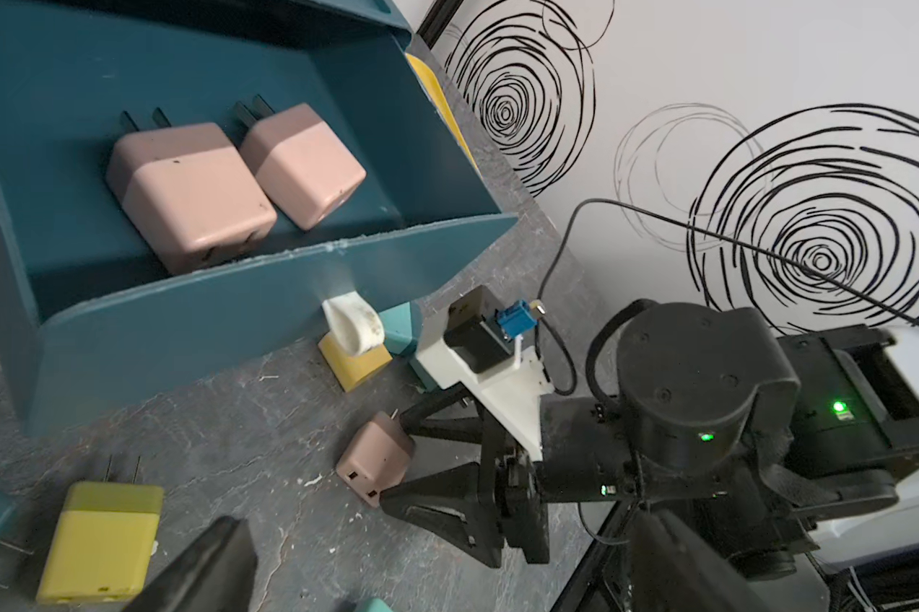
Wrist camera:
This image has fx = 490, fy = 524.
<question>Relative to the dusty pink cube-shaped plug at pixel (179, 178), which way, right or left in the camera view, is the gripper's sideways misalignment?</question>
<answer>Right.</answer>
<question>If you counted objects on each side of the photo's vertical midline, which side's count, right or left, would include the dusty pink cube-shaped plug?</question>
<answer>Left.</answer>
